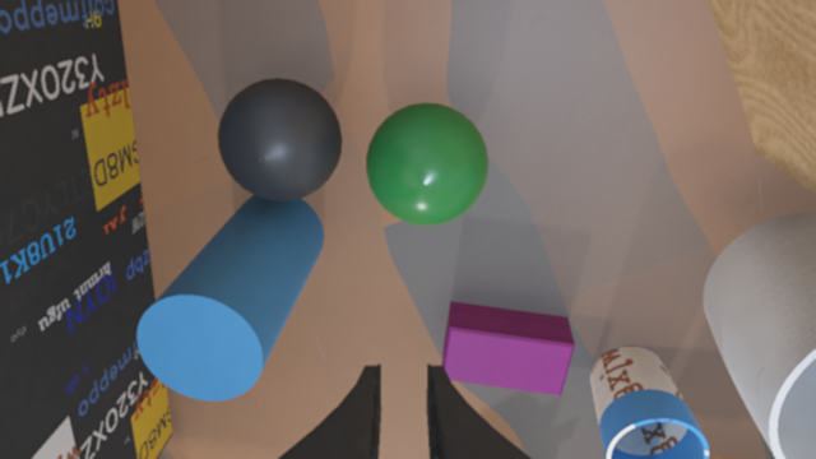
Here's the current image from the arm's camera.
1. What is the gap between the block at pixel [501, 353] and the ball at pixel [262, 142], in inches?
3
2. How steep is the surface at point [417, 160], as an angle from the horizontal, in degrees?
23
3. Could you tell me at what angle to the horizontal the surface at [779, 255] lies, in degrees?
85
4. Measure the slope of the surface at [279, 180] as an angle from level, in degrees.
25
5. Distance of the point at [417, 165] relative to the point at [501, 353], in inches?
3
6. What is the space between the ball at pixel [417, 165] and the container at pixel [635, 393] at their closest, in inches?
4
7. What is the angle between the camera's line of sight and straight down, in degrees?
26
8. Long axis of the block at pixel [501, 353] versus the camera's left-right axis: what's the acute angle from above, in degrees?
6
